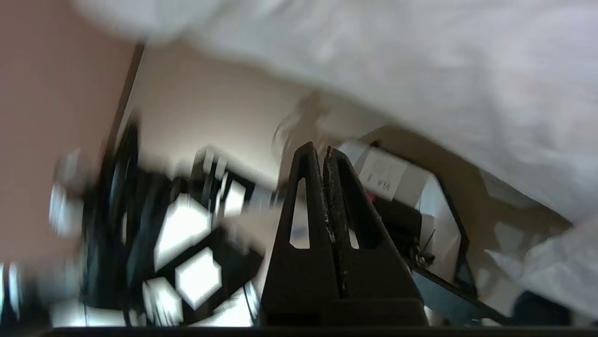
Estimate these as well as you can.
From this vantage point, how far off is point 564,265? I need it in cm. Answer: 27 cm
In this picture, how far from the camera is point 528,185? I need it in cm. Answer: 29 cm
